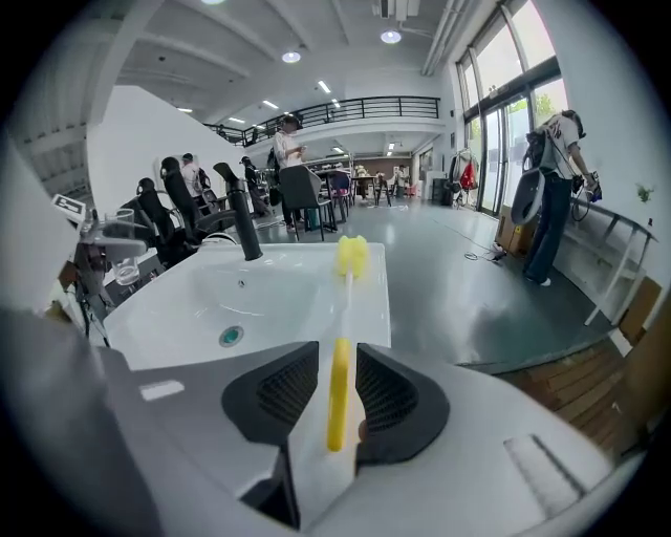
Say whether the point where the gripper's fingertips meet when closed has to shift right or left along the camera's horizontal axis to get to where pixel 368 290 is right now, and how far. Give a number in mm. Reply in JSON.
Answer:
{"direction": "right", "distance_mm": 49}

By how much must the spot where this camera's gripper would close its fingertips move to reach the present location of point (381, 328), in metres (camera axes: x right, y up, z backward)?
(0.053, -0.015, -0.055)

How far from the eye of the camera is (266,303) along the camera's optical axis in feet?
1.02

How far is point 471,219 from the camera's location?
241.9 cm

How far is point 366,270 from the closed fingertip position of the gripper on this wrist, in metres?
0.17

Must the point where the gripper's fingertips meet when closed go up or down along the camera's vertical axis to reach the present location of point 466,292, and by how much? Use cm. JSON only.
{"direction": "down", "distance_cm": 12.4}

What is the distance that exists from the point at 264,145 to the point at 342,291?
292.26 inches

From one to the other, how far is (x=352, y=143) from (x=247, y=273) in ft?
21.88

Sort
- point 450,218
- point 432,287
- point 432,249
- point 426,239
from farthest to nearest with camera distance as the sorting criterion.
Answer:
point 450,218 > point 426,239 > point 432,249 > point 432,287

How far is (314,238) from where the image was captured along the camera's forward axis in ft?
6.15

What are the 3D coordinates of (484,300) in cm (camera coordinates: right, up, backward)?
(95.4, -22.5, -80.1)

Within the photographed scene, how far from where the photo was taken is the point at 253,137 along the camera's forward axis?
520.8 cm

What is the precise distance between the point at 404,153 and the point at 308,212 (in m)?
5.46

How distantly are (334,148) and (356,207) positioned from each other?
351.3 cm

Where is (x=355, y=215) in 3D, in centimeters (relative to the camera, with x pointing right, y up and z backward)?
(32.4, 94.5, -286.7)

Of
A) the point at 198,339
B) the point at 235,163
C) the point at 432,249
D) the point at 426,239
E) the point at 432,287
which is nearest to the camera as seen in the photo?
the point at 198,339

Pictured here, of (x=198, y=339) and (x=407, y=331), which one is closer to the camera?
(x=198, y=339)

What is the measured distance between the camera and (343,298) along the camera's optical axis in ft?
0.69

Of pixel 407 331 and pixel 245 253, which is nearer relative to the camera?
pixel 245 253

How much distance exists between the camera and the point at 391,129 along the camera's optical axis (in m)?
3.97

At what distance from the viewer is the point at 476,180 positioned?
2689mm

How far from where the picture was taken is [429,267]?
1187 mm

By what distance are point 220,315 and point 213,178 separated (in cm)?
457.9

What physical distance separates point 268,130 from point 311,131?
224.5 cm

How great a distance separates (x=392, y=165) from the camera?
5.28 metres

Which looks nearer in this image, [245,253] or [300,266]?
[300,266]

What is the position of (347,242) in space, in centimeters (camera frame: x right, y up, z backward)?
(1.5, 3.8, -25.8)
